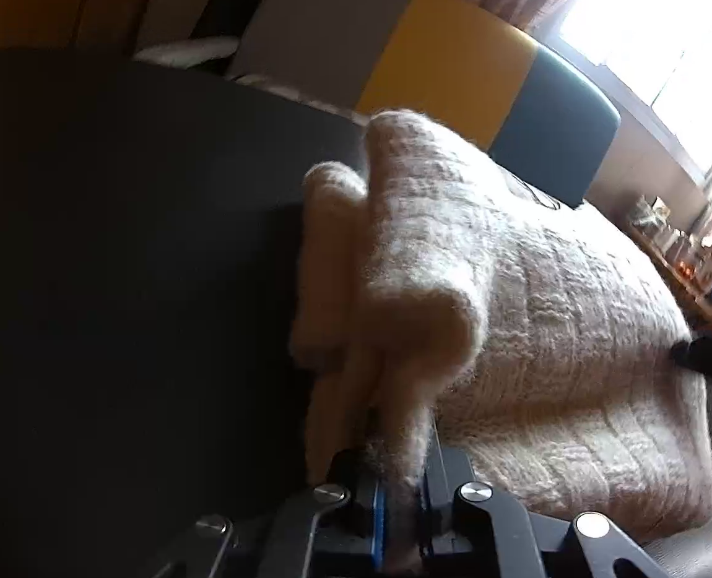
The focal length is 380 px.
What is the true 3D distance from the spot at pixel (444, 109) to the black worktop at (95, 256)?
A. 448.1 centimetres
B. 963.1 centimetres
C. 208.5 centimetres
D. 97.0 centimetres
D. 97.0 centimetres
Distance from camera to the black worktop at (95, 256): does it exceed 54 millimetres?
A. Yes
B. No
A. Yes
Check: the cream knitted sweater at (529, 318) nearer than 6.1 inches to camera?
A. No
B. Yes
B. Yes
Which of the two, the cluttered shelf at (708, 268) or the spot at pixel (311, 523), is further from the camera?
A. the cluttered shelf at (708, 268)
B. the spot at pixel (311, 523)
A. the cluttered shelf at (708, 268)
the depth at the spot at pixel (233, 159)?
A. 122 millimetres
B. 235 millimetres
B. 235 millimetres
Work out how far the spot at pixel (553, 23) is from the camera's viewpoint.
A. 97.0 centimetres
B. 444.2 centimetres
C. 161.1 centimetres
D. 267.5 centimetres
A. 97.0 centimetres
